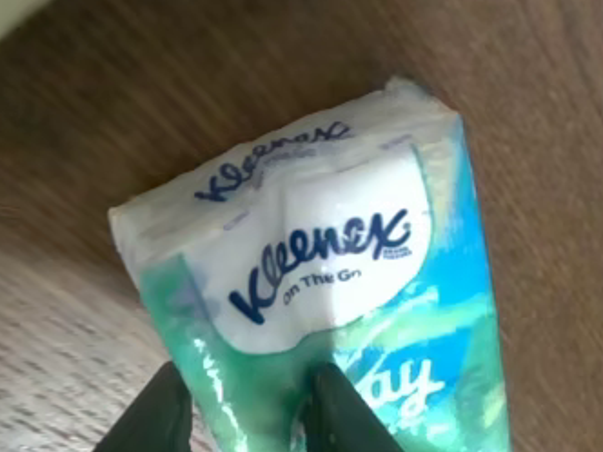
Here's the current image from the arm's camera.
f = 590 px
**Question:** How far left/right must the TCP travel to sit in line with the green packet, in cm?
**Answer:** 0.8 centimeters to the right.

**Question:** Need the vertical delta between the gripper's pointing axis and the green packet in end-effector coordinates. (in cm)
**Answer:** 2.8 centimeters up.

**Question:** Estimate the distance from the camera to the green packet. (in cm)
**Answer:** 8.2 centimeters.

